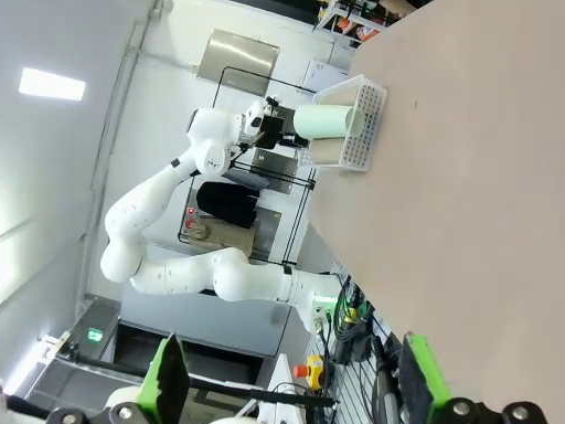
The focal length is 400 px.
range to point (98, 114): 3.65 m
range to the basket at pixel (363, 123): 0.85 m
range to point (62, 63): 2.71 m
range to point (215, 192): 4.17 m
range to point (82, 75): 3.10 m
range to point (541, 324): 0.30 m
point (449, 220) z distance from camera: 0.50 m
